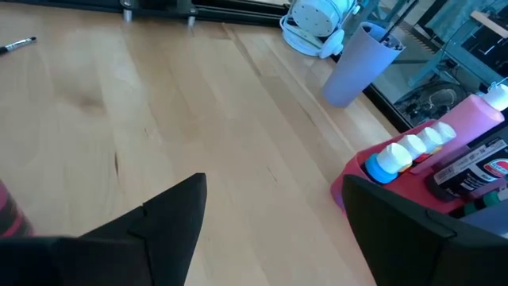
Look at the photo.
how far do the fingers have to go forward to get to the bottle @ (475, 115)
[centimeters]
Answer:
23.0 cm
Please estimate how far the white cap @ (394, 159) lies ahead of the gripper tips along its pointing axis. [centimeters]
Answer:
14.4 cm
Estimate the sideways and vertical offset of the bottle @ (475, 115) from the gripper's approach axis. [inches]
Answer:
right: 11.0 in; down: 1.2 in
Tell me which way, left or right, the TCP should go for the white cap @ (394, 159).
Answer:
right
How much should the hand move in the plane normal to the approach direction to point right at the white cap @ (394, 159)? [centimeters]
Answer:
right: 13.3 cm; down: 5.4 cm
